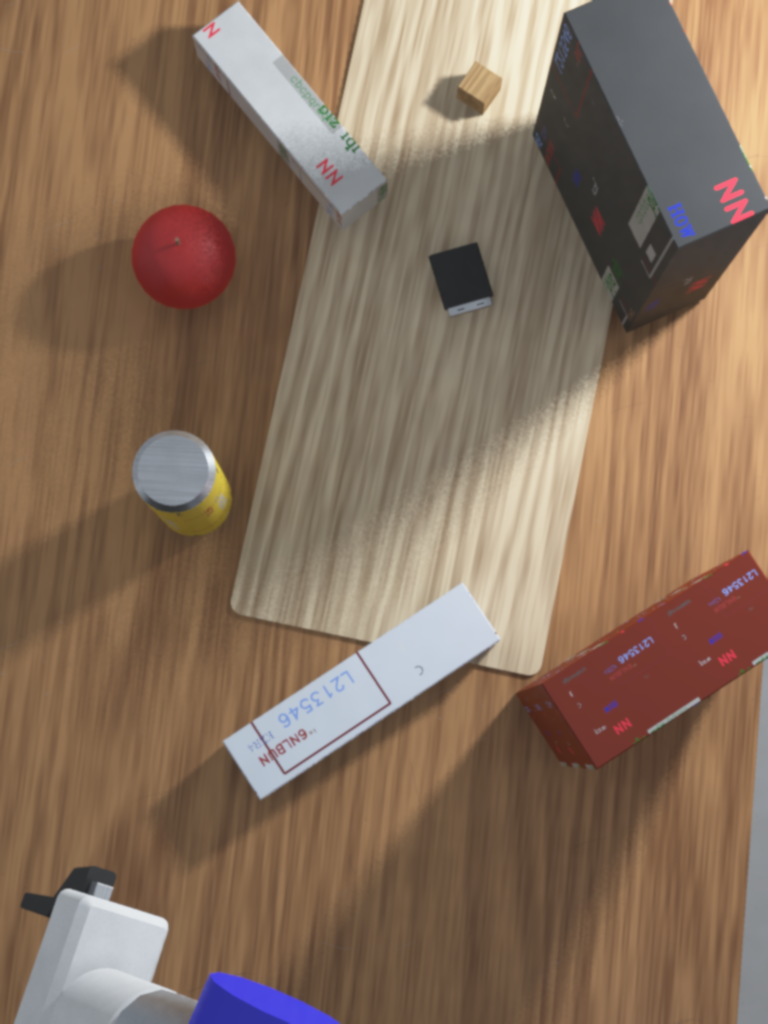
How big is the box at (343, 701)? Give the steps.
Actual span ~ 19.5 cm
Edge pixels: (241, 770), (481, 611)
Apparent span = sqrt((481 - 241)**2 + (770 - 611)**2) = 288 px
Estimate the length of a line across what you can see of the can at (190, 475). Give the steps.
Actual span ~ 5.1 cm
Edge pixels: (154, 511), (212, 454)
Apparent span = sqrt((212 - 154)**2 + (511 - 454)**2) = 81 px
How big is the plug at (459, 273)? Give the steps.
Actual span ~ 4.7 cm
Edge pixels: (452, 249), (471, 311)
Apparent span = sqrt((471 - 452)**2 + (311 - 249)**2) = 65 px
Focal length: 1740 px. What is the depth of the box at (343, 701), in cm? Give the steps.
Depth = focal length * actual span / apparent span = 1740 * 19.5 / 288 = 117.8 cm
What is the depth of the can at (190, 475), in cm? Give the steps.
Depth = focal length * actual span / apparent span = 1740 * 5.1 / 81 = 109.6 cm
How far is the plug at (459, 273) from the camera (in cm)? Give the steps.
Depth = focal length * actual span / apparent span = 1740 * 4.7 / 65 = 125.8 cm
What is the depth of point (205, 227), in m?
1.201
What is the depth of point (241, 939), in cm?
119.8
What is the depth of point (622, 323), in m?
1.251
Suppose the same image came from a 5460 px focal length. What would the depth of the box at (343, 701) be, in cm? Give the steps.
Depth = focal length * actual span / apparent span = 5460 * 19.5 / 288 = 369.7 cm
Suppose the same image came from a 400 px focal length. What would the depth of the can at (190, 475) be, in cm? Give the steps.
Depth = focal length * actual span / apparent span = 400 * 5.1 / 81 = 25.2 cm
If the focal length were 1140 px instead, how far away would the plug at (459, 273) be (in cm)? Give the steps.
Depth = focal length * actual span / apparent span = 1140 * 4.7 / 65 = 82.4 cm
